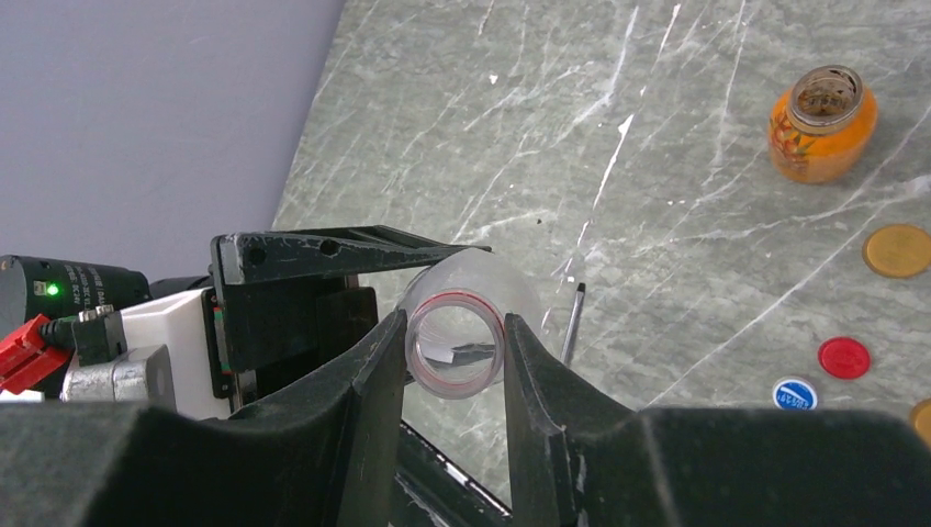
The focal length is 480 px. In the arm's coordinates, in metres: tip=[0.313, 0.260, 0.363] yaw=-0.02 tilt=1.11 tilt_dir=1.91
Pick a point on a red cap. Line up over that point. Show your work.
Red cap: at (842, 354)
Spot straight below the gripper: (687, 320)
Gap right in the picture ≈ 0.112 m
Gap up in the picture ≈ -0.026 m
Picture right, in the arm's axes = (cos(yaw), sin(yaw)) = (cos(-0.02), sin(-0.02)) = (1.000, -0.020)
Picture up, in the arm's axes = (-sin(yaw), cos(yaw)) = (0.020, 1.000)
Move = gap right × picture right + gap up × picture up = 0.112 × (1.000, -0.020) + (-0.026) × (0.020, 1.000) = (0.111, -0.028) m
New position = tip + move = (0.313, 0.260) + (0.111, -0.028) = (0.424, 0.232) m
Length of the move = √(0.111² + (-0.028)²) = 0.114 m
Lined up before the move (within 0.02 m)? 0.114 ≥ 0.02, so no
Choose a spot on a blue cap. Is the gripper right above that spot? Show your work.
Blue cap: at (793, 390)
Spot straight below the gripper: (687, 320)
Gap right in the picture ≈ 0.078 m
Gap up in the picture ≈ -0.055 m
Picture right, in the arm's axes = (cos(yaw), sin(yaw)) = (cos(-0.02), sin(-0.02)) = (1.000, -0.020)
Picture up, in the arm's axes = (-sin(yaw), cos(yaw)) = (0.020, 1.000)
Move = gap right × picture right + gap up × picture up = 0.078 × (1.000, -0.020) + (-0.055) × (0.020, 1.000) = (0.077, -0.057) m
New position = tip + move = (0.313, 0.260) + (0.077, -0.057) = (0.390, 0.203) m
Length of the move = √(0.077² + (-0.057)²) = 0.096 m
Lined up (within 0.02 m)? 0.096 ≥ 0.02, so no
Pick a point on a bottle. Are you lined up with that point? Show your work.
Bottle: at (826, 112)
Spot straight below the gripper: (687, 320)
Gap right in the picture ≈ 0.109 m
Gap up in the picture ≈ 0.130 m
Picture right, in the arm's axes = (cos(yaw), sin(yaw)) = (cos(-0.02), sin(-0.02)) = (1.000, -0.020)
Picture up, in the arm's axes = (-sin(yaw), cos(yaw)) = (0.020, 1.000)
Move = gap right × picture right + gap up × picture up = 0.109 × (1.000, -0.020) + 0.130 × (0.020, 1.000) = (0.112, 0.128) m
New position = tip + move = (0.313, 0.260) + (0.112, 0.128) = (0.425, 0.388) m
Length of the move = √(0.112² + 0.128²) = 0.170 m
Lined up (within 0.02 m)? 0.170 ≥ 0.02, so no
